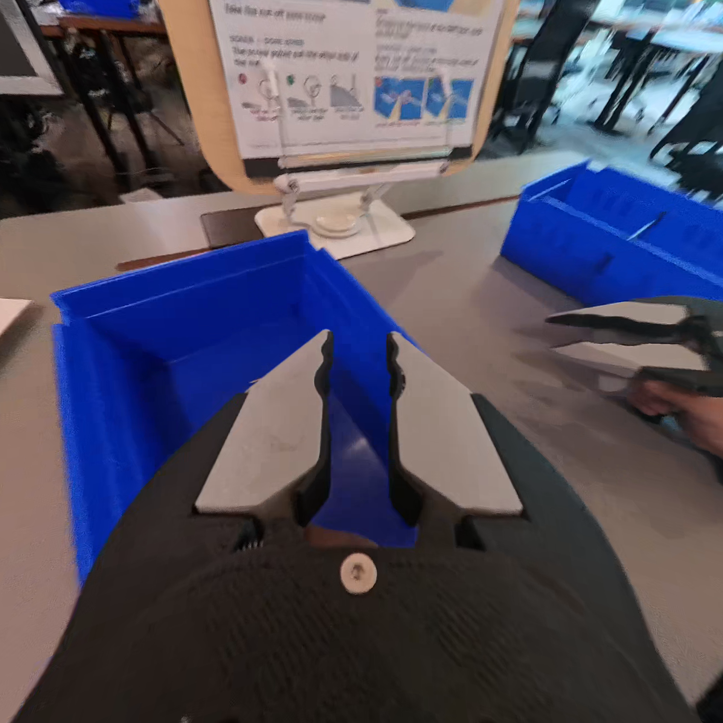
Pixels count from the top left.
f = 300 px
Tell me if the surface at (201, 404) is farther away than the surface at (232, 469). (Y/N)
=> Y.
Tell me if the surface at (455, 83) is farther away than the surface at (669, 363). (Y/N)
=> Y.
Tell me if the surface at (78, 453) is farther away than the surface at (330, 312). (Y/N)
=> N.
Less than 35 in from the camera: is that where the surface at (449, 231) is? (Y/N)
=> Y.
